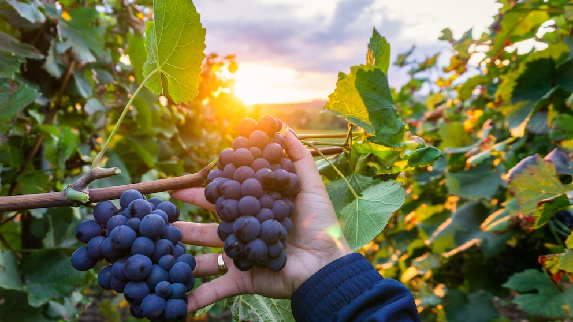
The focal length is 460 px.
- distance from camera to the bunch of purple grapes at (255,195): 29.8 cm
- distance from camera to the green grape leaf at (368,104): 36.9 cm
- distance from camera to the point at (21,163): 51.6 cm
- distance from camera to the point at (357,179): 38.3 cm
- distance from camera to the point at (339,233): 33.8 cm
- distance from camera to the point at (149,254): 29.9 cm
